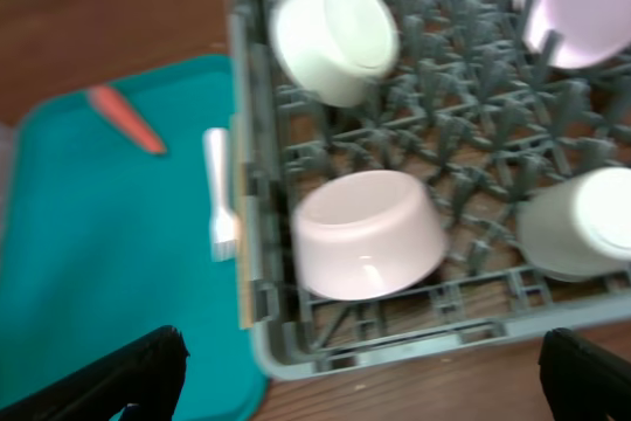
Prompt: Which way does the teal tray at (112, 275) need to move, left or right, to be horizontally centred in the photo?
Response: right

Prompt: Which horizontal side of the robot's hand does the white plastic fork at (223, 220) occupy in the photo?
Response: left

